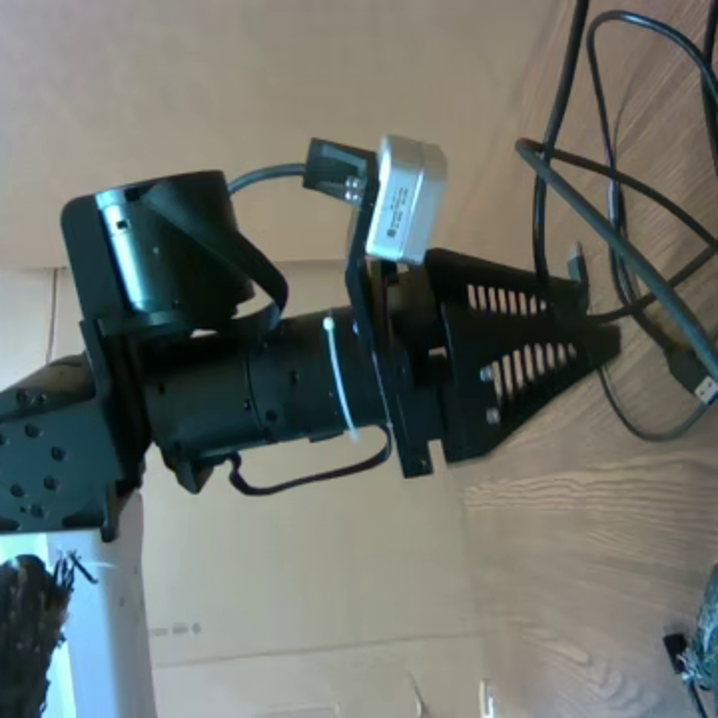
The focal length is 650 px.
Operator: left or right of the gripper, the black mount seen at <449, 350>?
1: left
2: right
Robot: 2
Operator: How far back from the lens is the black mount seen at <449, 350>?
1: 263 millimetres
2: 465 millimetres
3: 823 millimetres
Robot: 1
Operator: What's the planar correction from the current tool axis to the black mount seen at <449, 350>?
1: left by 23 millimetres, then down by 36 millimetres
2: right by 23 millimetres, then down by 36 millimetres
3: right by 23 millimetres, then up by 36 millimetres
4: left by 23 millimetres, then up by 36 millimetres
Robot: 2
